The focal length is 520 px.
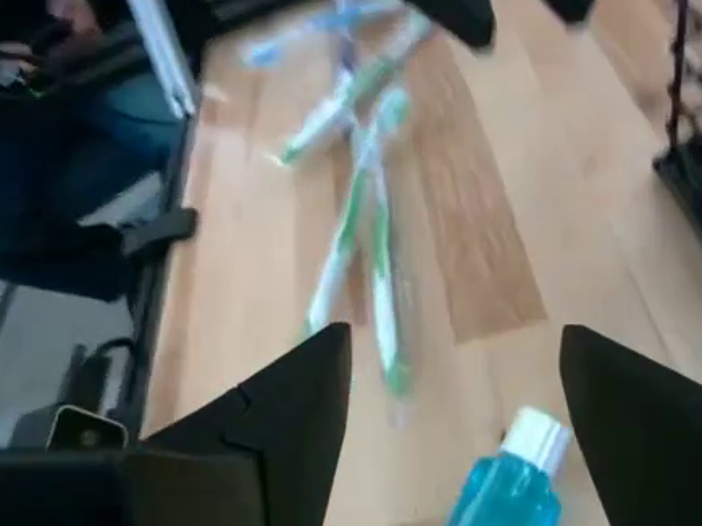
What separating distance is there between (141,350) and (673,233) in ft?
1.009

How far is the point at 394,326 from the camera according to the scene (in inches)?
10.57

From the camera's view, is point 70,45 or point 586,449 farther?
point 70,45

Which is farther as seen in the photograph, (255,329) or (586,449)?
(255,329)

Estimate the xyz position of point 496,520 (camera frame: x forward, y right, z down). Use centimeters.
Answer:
(18.9, 5.4, 9.5)

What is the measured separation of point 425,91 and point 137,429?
282 millimetres

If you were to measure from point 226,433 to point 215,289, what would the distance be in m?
0.286

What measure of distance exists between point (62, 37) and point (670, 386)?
27.76 inches

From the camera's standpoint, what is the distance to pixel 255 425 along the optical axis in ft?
0.219

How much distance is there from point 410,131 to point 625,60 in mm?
143

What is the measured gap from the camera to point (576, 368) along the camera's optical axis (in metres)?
0.091

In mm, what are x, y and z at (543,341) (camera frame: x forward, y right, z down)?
(234, 89, 36)

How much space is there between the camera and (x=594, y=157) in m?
0.278

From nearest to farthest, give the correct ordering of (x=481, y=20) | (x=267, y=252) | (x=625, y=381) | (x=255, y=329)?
(x=625, y=381) < (x=481, y=20) < (x=255, y=329) < (x=267, y=252)

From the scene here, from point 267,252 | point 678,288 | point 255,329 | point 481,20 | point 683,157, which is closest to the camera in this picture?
point 481,20

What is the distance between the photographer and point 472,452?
221mm

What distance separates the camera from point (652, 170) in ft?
0.843

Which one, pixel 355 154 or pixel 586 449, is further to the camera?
pixel 355 154

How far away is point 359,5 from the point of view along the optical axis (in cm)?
45.0

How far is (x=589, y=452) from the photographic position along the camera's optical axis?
0.285 ft

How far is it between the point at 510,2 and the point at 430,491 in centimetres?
35.3

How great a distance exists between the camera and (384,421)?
0.245 meters

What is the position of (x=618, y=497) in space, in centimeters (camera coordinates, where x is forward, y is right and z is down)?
(7.8, 4.2, 3.7)
